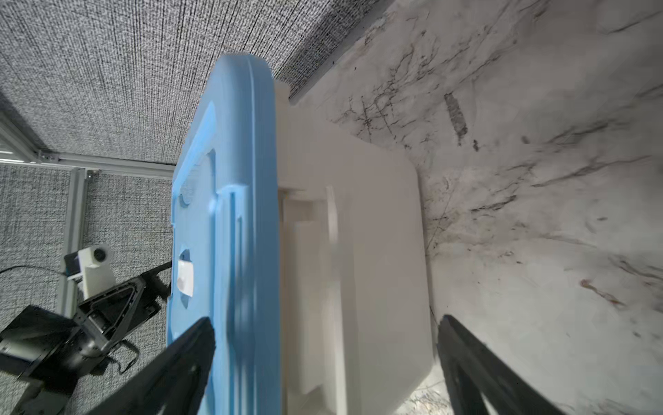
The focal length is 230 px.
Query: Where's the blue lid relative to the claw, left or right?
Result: left
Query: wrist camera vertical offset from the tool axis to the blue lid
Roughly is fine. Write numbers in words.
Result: three centimetres up
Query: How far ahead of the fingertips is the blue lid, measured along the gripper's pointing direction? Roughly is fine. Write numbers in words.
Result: three centimetres
